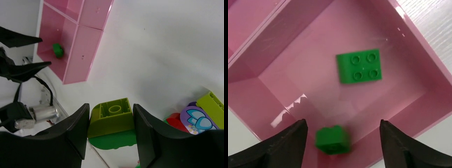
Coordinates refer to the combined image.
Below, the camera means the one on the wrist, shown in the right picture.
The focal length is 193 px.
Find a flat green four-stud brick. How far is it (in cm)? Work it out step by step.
Pixel: (359, 66)
Edge pixels: (357, 51), (361, 82)
Span in pixels = √((361 - 357)² + (82 - 51)²) = 31 px
Real span ≈ 3.2 cm
Depth = focal length · real span / span in pixels = 193 · 3.2 / 31 = 19.9 cm
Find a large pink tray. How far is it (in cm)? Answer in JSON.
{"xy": [315, 56], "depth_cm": 21.9}
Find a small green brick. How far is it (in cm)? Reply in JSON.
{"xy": [332, 139], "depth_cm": 21.3}
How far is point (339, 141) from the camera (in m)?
0.210
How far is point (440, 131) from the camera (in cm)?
22.4
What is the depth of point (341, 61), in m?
0.202
